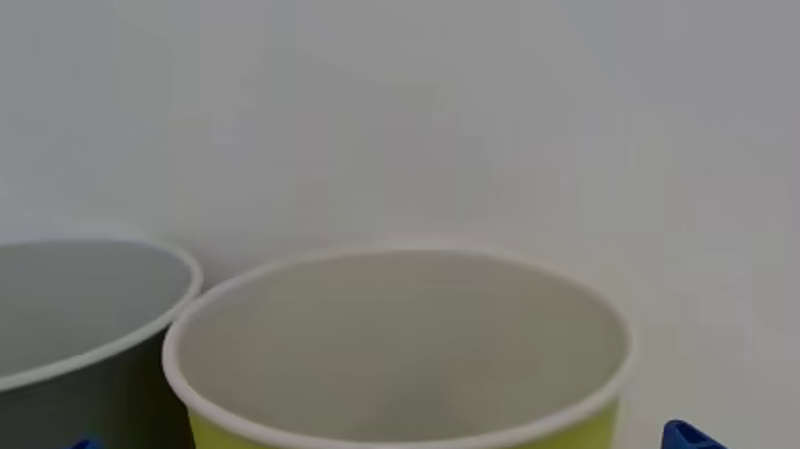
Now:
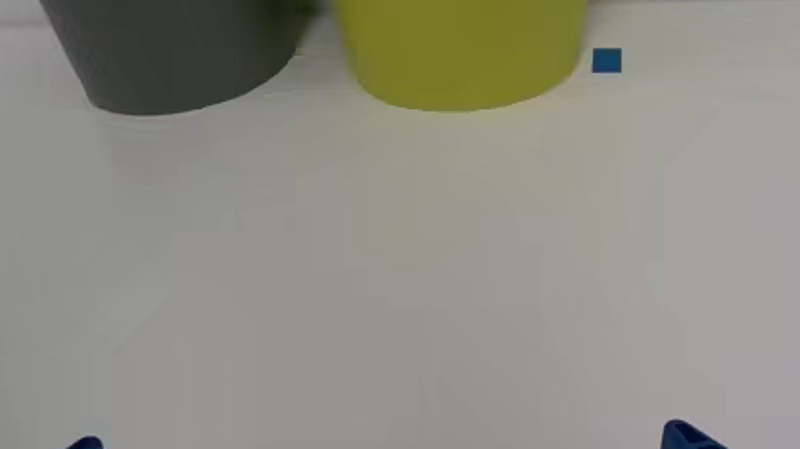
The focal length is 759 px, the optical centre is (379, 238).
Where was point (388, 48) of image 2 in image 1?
out of view
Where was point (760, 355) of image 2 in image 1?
out of view
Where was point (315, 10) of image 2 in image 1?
out of view
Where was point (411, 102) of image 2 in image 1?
out of view
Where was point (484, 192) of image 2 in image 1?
out of view
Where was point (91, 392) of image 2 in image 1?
out of view
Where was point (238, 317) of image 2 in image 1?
out of view
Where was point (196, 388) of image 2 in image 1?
out of view
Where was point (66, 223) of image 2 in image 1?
out of view
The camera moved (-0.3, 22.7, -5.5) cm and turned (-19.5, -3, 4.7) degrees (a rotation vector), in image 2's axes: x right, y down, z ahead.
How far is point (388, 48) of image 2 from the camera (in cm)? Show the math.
Same point in image 1: out of view, so can't triangulate
Depth ≈ 45.9 cm
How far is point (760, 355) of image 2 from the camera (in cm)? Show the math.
Same point in image 1: out of view, so can't triangulate
Depth ≈ 29.1 cm
